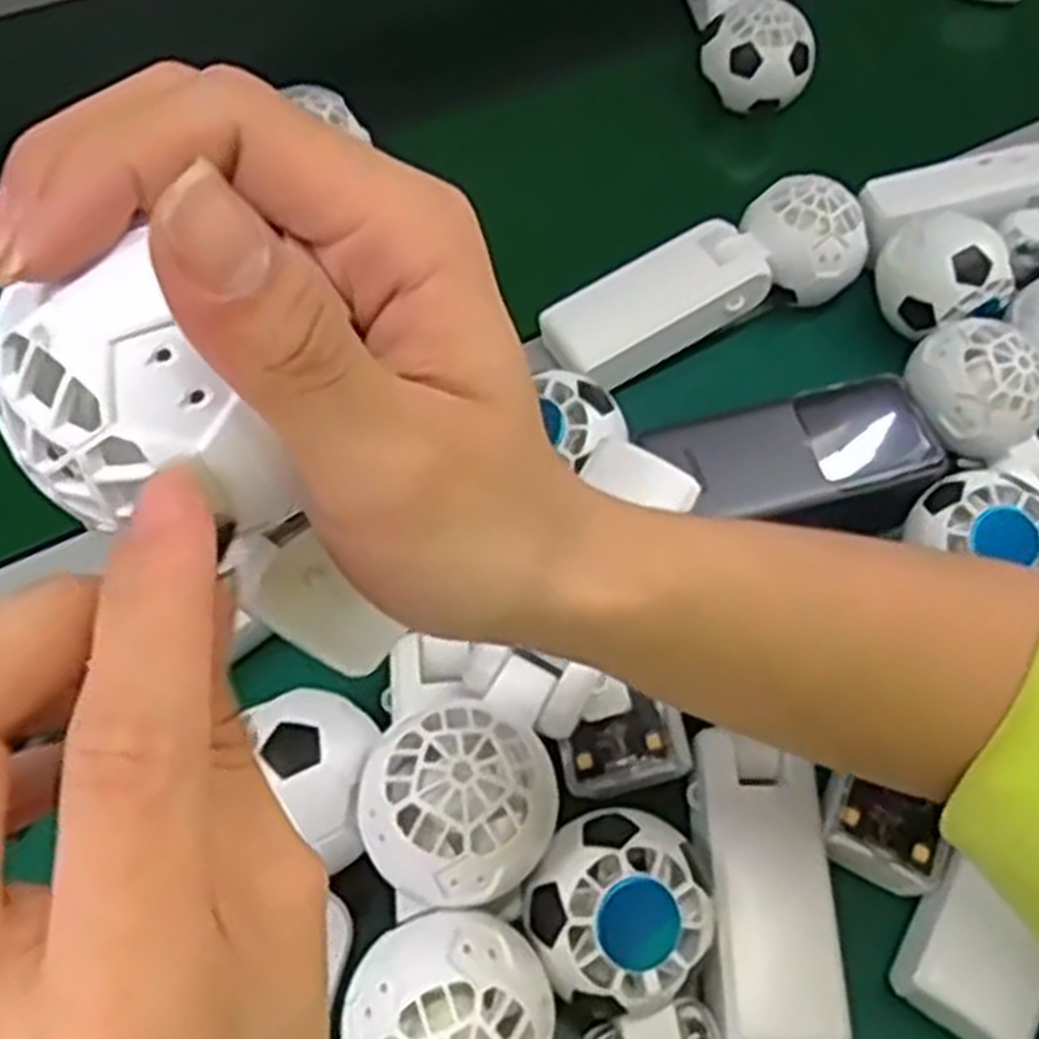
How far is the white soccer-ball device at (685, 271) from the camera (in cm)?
51.4
